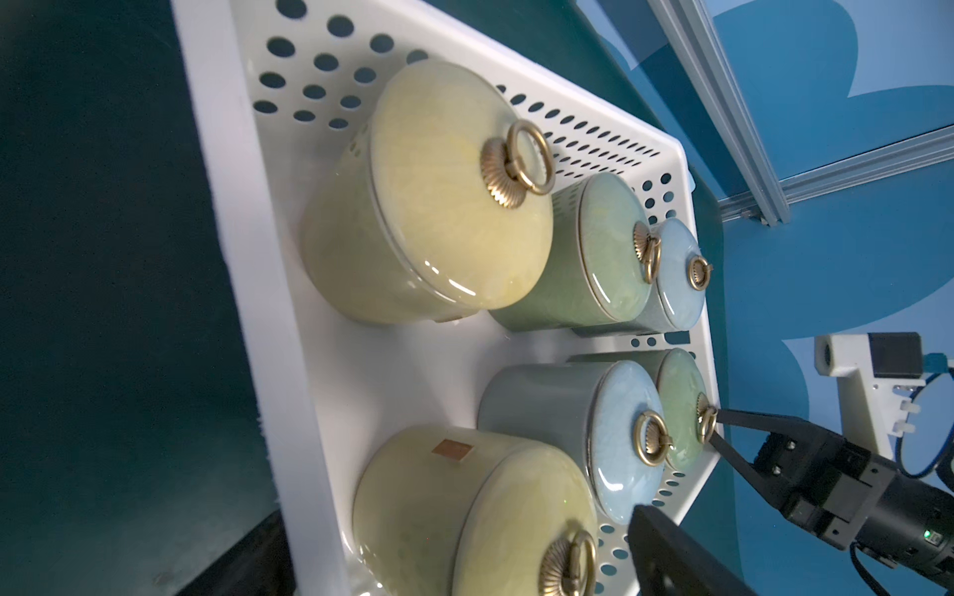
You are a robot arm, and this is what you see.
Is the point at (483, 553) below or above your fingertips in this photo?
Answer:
Below
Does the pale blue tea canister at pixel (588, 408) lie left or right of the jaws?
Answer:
Right
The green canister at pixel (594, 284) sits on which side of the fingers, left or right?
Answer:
Right
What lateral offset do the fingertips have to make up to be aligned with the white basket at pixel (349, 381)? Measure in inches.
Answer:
2.3 in left
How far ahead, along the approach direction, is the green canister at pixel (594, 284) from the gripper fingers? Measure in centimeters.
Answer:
~9.2 cm
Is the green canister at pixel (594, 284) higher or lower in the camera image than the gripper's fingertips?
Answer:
Higher
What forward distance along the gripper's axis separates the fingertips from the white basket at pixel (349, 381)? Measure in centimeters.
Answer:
~7.0 cm
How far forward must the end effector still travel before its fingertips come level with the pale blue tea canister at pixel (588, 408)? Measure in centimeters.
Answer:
~6.3 cm
